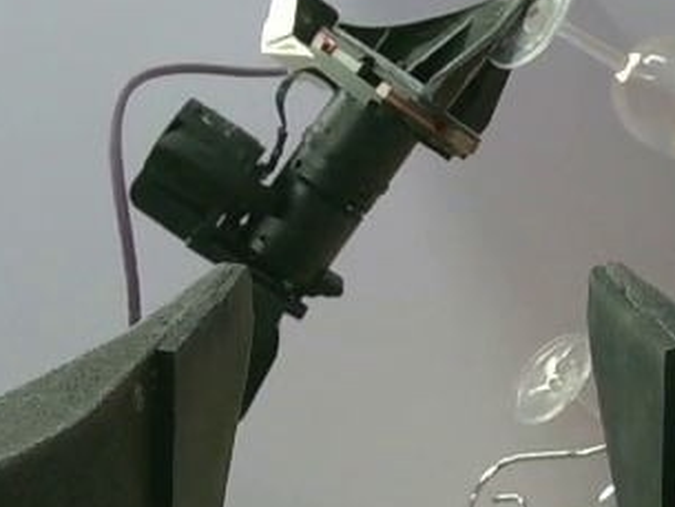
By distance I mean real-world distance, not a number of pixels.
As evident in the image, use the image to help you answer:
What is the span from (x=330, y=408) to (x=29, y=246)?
0.33 metres

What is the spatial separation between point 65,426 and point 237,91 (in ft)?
2.79

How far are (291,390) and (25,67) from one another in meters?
0.41

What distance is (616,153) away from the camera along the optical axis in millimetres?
1007

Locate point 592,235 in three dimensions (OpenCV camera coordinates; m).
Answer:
(0.297, -0.020, 0.992)

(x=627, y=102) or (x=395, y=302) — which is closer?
(x=627, y=102)

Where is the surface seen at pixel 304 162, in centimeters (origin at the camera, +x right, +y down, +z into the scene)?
(-1.8, -5.1, 49.1)

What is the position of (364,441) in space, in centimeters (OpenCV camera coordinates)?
(2.9, 19.1, 90.9)

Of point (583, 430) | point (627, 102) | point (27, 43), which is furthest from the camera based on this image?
point (583, 430)

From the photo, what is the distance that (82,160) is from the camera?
0.87m

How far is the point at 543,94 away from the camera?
98.7 cm

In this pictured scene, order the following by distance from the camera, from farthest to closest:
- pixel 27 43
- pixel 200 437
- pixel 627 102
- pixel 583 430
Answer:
pixel 583 430 > pixel 27 43 > pixel 627 102 > pixel 200 437

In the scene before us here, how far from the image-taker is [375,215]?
927mm

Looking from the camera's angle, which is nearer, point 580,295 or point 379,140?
point 379,140

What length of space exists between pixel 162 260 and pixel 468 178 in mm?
336

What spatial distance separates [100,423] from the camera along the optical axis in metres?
0.09

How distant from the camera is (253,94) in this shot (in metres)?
0.91

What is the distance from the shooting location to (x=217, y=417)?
0.13 meters

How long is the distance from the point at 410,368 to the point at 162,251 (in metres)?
0.28

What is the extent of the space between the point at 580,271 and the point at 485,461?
0.24 metres

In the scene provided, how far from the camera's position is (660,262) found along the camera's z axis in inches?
39.88

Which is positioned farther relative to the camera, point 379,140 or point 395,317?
point 395,317

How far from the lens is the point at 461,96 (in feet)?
1.54
